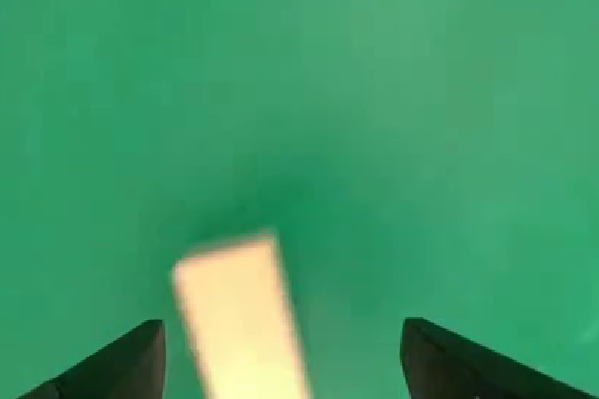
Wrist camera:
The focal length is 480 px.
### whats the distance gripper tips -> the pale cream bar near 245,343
That's about 1.4 in.

